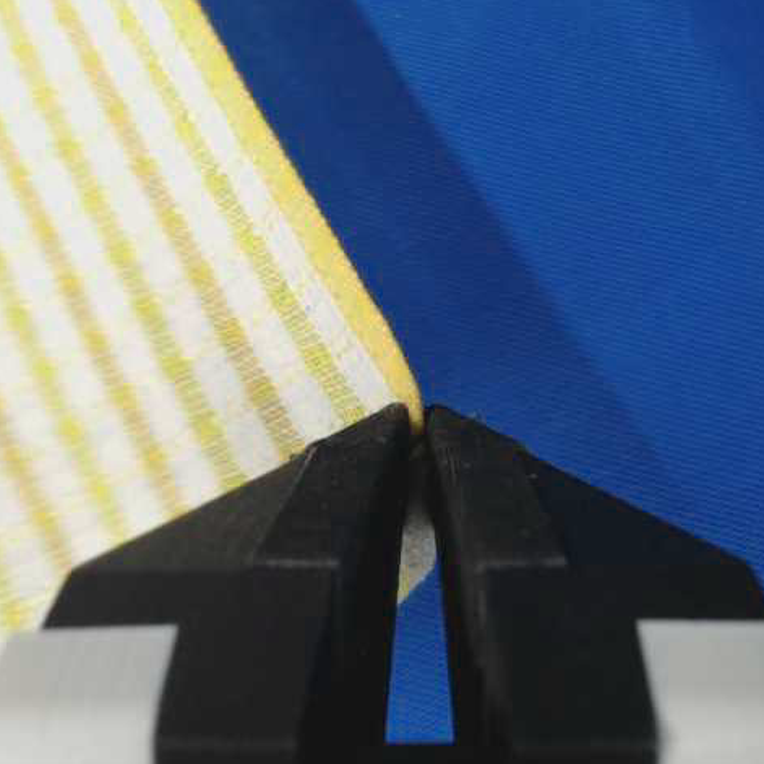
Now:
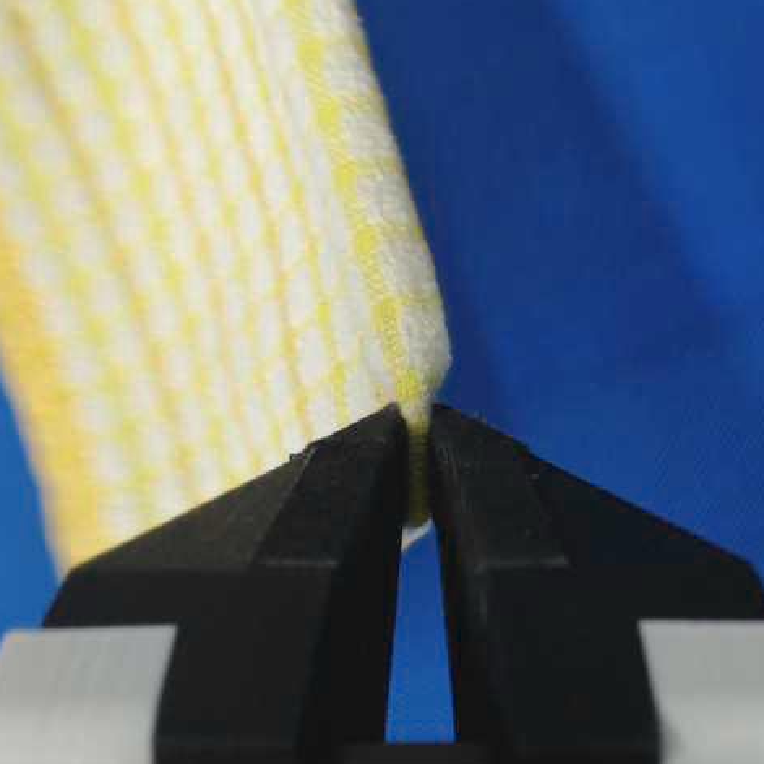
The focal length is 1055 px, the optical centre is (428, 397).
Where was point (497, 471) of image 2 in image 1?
on the gripper
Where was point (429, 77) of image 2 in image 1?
out of view
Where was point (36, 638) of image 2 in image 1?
on the gripper
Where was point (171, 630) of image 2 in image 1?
on the gripper
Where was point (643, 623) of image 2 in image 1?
on the gripper
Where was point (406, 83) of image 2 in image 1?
out of view
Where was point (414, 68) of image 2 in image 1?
out of view
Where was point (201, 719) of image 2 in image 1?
on the gripper
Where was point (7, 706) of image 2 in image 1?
on the gripper
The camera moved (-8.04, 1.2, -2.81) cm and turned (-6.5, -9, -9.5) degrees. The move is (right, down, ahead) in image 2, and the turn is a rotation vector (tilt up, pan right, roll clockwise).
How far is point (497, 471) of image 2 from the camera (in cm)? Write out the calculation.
Match in image 1: it moves with the camera, so can't triangulate
Depth ≈ 11.6 cm
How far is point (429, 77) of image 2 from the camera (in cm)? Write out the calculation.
Match in image 1: out of view, so can't triangulate
Depth ≈ 25.8 cm
